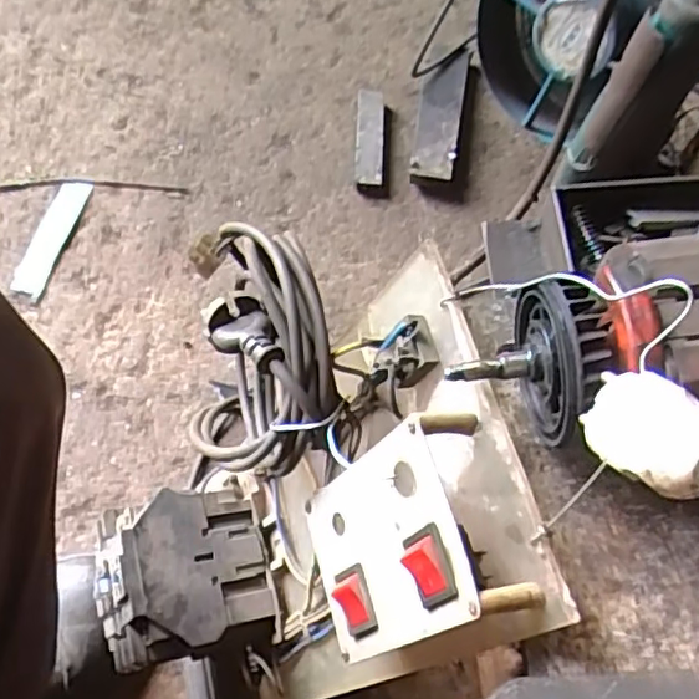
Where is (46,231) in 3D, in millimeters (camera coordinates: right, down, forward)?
(-311, -121, 757)

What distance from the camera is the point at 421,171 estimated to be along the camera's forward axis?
0.757 meters

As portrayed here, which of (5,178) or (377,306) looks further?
(5,178)

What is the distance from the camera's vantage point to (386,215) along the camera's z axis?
76.6 cm

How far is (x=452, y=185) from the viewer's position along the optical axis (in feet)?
2.493

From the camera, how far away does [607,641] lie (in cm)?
32.4

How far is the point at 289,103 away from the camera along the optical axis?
0.820m

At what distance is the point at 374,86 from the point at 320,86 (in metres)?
0.061

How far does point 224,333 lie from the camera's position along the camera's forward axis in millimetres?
392

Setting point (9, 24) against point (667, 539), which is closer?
point (667, 539)

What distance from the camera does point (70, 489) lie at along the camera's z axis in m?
0.646

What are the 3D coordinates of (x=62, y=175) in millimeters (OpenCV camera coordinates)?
(-299, -181, 768)

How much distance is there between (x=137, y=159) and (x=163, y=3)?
0.728ft

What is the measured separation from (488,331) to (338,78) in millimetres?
542

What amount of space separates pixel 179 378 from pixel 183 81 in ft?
1.155

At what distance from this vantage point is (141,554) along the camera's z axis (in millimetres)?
468

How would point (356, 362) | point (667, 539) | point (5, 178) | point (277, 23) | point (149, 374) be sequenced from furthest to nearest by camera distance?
point (277, 23)
point (5, 178)
point (149, 374)
point (356, 362)
point (667, 539)

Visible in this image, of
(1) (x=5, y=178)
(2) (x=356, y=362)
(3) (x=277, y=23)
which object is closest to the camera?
(2) (x=356, y=362)

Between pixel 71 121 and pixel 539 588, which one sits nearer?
pixel 539 588

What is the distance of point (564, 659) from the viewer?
321 mm

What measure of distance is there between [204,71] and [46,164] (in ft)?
0.663

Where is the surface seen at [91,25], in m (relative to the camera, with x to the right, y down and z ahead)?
(-0.295, -0.371, 0.843)

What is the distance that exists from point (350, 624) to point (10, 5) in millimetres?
804
